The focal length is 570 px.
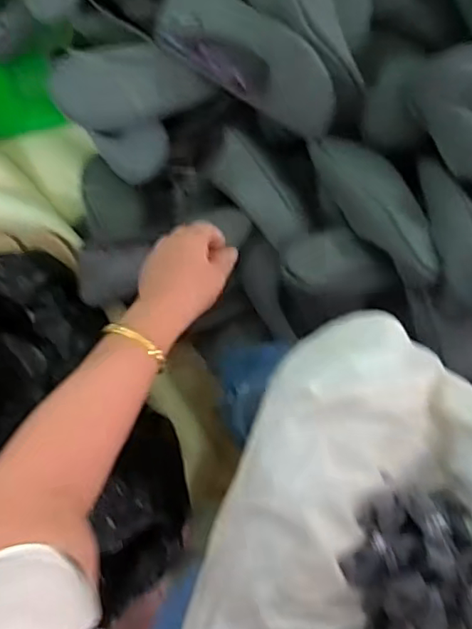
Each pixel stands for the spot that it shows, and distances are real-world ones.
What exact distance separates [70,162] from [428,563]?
2.511 ft

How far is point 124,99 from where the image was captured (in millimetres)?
763

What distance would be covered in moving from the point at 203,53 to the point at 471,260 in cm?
41.3

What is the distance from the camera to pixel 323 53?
70.4 centimetres

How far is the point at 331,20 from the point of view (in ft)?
2.282

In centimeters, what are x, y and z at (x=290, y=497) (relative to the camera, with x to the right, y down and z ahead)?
(4.2, 14.0, 42.6)

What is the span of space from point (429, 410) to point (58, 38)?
701 millimetres

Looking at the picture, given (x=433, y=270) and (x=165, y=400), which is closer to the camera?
(x=433, y=270)

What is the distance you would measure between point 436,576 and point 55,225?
25.72 inches

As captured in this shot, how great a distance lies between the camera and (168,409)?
2.603ft

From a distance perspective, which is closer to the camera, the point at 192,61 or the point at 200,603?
the point at 200,603

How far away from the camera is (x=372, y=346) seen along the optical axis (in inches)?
17.81

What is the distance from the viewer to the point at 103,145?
829 millimetres

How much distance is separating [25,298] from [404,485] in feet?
1.647

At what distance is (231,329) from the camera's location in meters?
0.770

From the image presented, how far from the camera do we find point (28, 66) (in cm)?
89.4

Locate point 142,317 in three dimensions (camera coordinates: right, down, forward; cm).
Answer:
(-7.9, 0.4, 48.5)

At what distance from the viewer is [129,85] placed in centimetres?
75.7

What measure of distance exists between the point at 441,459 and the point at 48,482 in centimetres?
32.2

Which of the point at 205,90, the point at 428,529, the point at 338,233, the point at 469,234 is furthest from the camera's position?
the point at 205,90

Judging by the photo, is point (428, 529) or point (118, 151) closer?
point (428, 529)

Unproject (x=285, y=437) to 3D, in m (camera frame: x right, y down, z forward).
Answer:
(0.039, 0.097, 0.437)

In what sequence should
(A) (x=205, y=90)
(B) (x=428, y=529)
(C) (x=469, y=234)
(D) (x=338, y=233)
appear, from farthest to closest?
1. (A) (x=205, y=90)
2. (D) (x=338, y=233)
3. (C) (x=469, y=234)
4. (B) (x=428, y=529)
